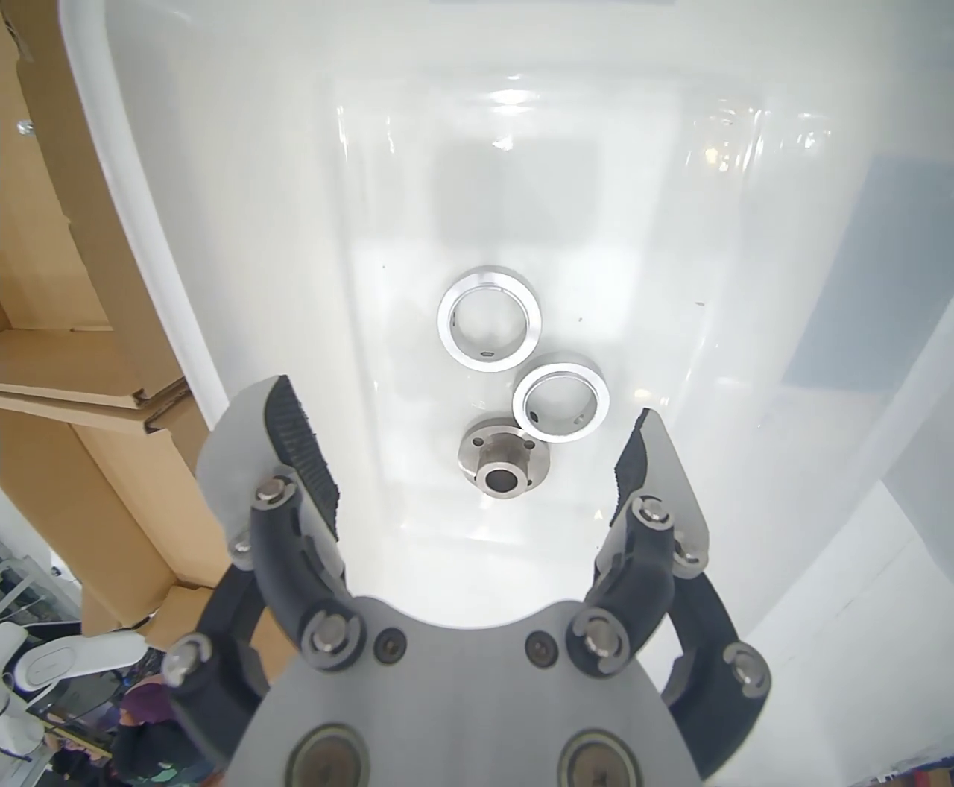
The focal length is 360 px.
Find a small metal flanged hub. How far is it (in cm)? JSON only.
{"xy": [498, 457], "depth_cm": 20.0}
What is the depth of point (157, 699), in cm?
208.8
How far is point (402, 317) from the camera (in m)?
0.187
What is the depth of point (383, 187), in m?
0.156
